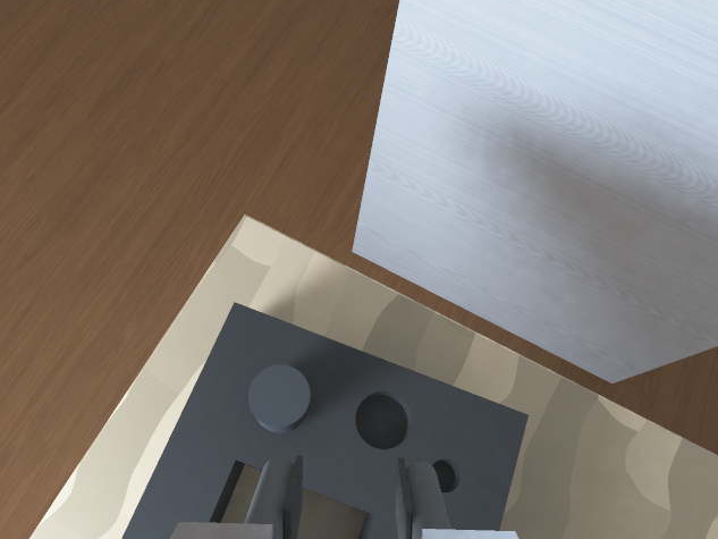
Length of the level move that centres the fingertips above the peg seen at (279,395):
5.9 centimetres
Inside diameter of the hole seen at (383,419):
3.7 centimetres
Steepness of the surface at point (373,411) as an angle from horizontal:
0°
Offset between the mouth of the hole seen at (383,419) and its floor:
1.5 centimetres
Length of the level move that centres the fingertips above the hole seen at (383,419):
5.7 centimetres
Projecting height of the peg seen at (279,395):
3.7 centimetres
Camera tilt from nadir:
21°
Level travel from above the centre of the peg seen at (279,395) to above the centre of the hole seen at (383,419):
6.8 centimetres
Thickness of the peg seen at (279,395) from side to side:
3.7 centimetres
